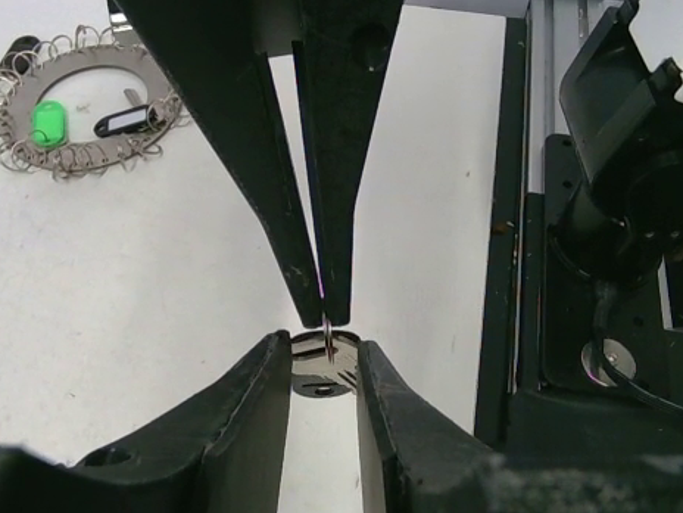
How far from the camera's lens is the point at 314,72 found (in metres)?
0.110

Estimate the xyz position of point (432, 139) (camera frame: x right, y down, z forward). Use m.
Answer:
(0.067, -0.086, 0.430)

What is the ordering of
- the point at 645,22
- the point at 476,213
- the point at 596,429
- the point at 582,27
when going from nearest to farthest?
the point at 645,22, the point at 596,429, the point at 476,213, the point at 582,27

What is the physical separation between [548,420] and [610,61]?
0.600 feet

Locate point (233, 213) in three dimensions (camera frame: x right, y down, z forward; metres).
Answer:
(-0.073, -0.029, 0.391)

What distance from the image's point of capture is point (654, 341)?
0.326 m

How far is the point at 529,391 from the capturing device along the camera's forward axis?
12.56 inches

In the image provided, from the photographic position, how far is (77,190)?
40.3 cm

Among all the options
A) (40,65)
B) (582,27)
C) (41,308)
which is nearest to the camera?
(41,308)

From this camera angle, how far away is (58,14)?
0.521m

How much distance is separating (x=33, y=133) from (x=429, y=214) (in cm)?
29.3

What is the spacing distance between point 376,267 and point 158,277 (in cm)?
13.7

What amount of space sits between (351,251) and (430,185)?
0.274 metres

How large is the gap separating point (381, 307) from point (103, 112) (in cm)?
26.9

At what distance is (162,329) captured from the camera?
341 mm

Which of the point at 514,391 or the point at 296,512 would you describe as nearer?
the point at 296,512

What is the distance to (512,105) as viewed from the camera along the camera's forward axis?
17.94 inches

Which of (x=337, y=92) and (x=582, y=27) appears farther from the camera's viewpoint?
(x=582, y=27)

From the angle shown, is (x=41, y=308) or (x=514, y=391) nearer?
(x=514, y=391)

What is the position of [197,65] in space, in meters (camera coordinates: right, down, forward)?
(-0.026, -0.034, 0.106)

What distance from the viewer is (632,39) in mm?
256

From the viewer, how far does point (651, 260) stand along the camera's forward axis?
325 mm

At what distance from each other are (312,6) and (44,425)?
0.292 m
